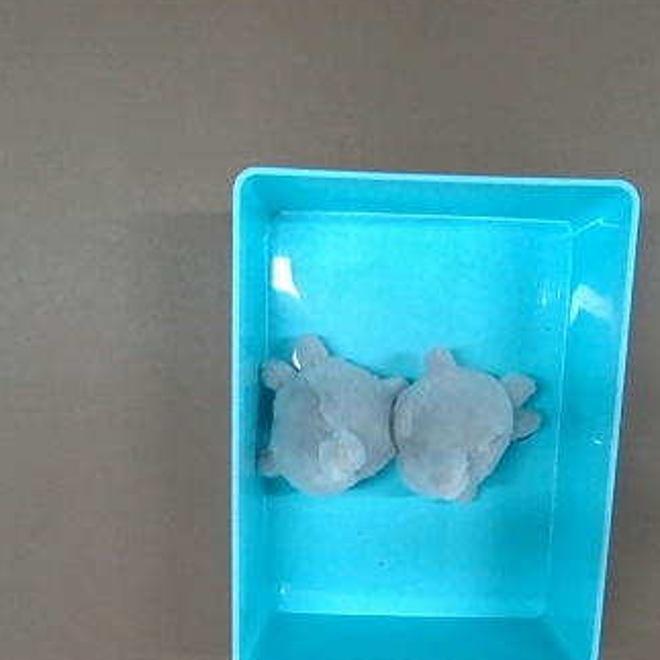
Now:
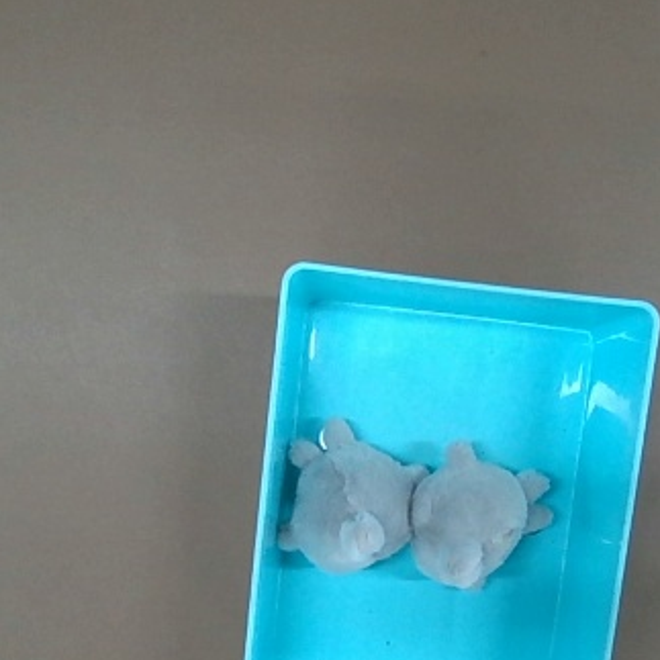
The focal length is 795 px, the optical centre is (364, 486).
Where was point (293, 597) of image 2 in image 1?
[281, 525]
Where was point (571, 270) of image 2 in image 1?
[544, 156]
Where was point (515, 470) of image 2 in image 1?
[499, 375]
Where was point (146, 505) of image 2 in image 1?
[120, 442]
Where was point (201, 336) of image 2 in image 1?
[158, 259]
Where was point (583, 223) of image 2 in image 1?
[554, 103]
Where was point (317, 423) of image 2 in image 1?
[289, 342]
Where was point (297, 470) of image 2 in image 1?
[271, 393]
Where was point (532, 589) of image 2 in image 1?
[524, 497]
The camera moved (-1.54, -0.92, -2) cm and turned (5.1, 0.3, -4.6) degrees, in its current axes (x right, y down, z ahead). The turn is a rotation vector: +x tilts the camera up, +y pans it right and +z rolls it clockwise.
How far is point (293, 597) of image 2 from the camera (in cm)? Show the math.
Match in image 1: (281, 525)
Lens distortion: small
Corrected for the turn = (281, 525) rotated by (-5.1, -0.3, 4.6) degrees = (270, 589)
Shift in x = 270 − 293 = -23 px
Pixels from centre = 270 − 364 = -94 px
Depth = (focal length × move right − pixels from centre × move ahead) / shift = (795 × (-1.54) − (-94) × (-2)) / (-23) = (-1224.3 − 188) / (-23) = -1412.3 / (-23) = 61.4 cm
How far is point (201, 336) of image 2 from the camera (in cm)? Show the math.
Match in image 1: (158, 259)
Lens distortion: small
Corrected for the turn = (158, 259) rotated by (-5.1, -0.3, 4.6) degrees = (174, 318)
Shift in x = 174 − 201 = -27 px
Pixels from centre = 174 − 364 = -190 px
Depth = (focal length × move right − pixels from centre × move ahead) / shift = (795 × (-1.54) − (-190) × (-2)) / (-27) = (-1224.3 − 380) / (-27) = -1604.3 / (-27) = 59.4 cm
